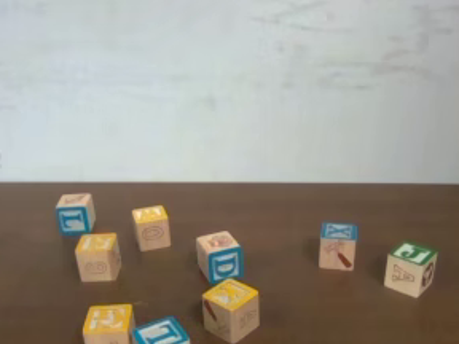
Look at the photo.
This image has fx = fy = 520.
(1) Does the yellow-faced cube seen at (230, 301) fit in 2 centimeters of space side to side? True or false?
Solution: False
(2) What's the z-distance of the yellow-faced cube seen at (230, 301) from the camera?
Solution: The camera sees the yellow-faced cube seen at (230, 301) at a depth of 36.8 centimeters.
